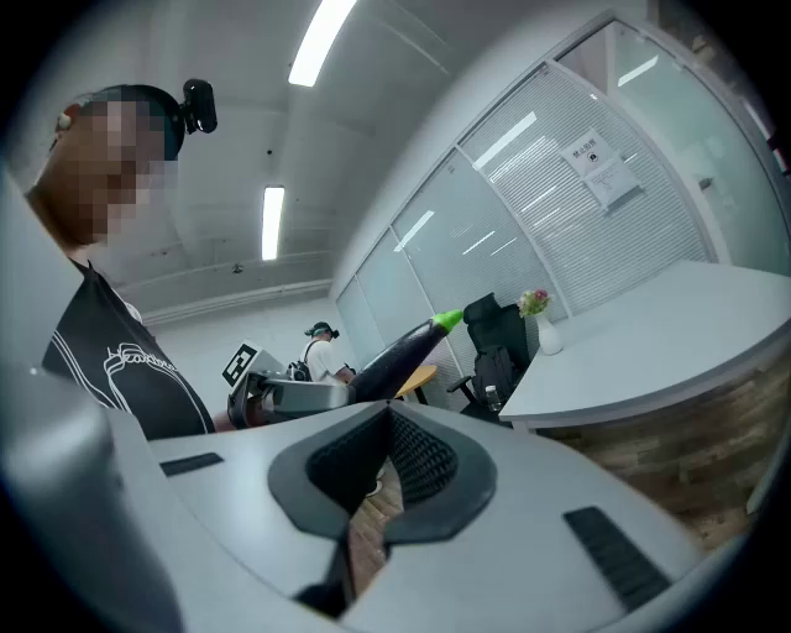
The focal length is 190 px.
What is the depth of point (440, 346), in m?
1.980
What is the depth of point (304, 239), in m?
3.439
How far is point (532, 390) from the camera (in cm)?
55.3
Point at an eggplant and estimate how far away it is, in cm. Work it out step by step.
Location: (403, 350)
Opposite edges: (395, 343), (417, 368)
Span in pixels = √((417 − 395)² + (368 − 343)²) = 33 px
Real span ≈ 3.1 cm
Distance = focal length × real span / span in pixels = 190 × 3.1 / 33 = 17.8 cm
